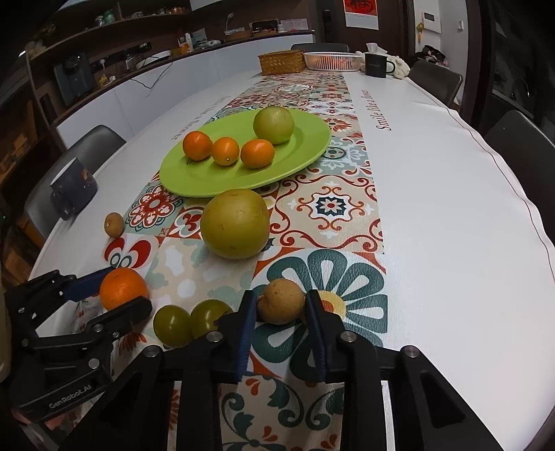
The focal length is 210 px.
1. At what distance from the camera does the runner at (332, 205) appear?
18.0 cm from the camera.
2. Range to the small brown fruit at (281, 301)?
I'd estimate 11.1 cm.
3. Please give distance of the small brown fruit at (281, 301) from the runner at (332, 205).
10.4 cm
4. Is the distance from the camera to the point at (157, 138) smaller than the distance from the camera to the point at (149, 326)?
No.
